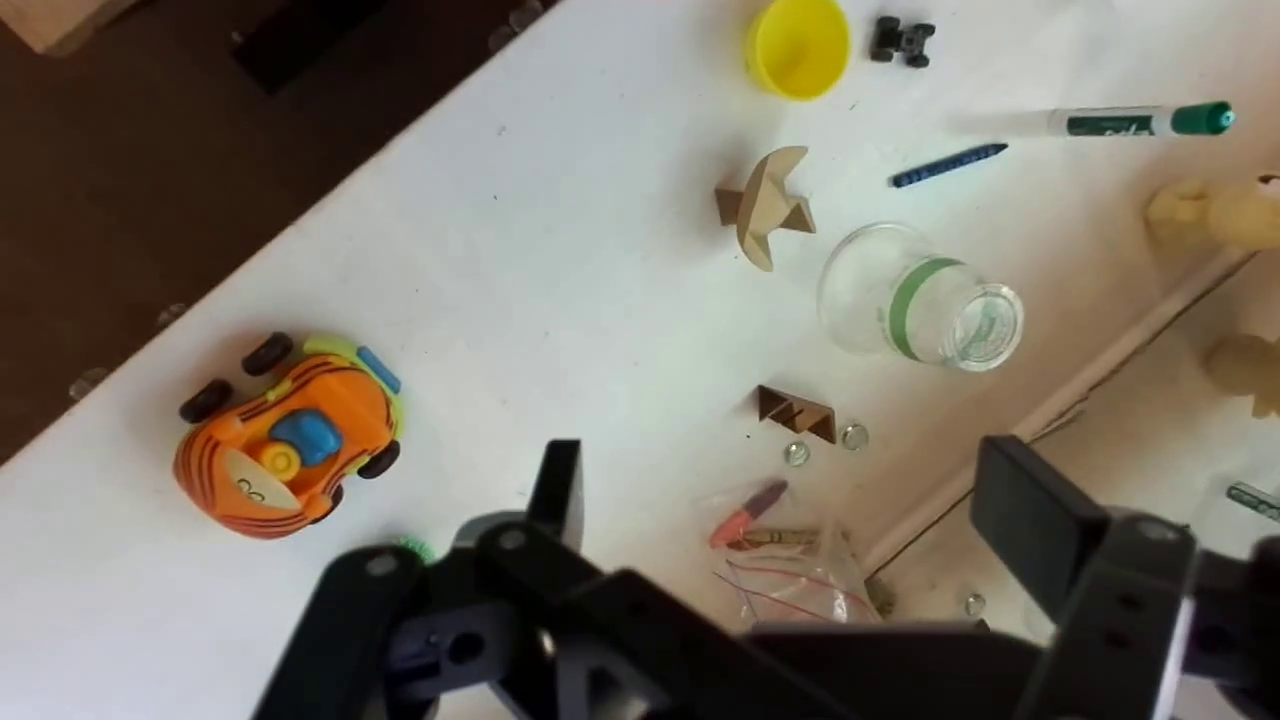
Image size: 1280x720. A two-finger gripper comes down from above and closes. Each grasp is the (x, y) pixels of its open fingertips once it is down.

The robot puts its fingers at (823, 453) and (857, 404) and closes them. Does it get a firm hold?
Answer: No

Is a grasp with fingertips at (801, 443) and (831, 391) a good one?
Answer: Yes

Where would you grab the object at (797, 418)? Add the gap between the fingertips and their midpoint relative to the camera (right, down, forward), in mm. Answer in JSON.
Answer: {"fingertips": [[782, 440], [807, 382]], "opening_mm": 45, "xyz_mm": [105, 33, 513]}

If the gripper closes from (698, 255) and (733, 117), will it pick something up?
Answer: No

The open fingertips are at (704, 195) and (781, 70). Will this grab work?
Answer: No

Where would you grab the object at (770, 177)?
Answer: [[721, 261], [798, 144]]

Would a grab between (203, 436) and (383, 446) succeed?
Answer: No

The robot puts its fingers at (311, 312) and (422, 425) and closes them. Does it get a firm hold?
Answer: No

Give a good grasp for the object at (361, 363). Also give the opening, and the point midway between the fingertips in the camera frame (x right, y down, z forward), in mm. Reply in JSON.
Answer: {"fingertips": [[230, 383], [356, 494]], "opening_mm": 90, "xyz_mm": [-190, 42, 400]}

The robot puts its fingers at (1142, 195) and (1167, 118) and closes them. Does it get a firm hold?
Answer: No

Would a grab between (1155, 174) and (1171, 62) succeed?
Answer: Yes

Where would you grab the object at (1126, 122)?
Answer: [[1158, 157], [1182, 78]]

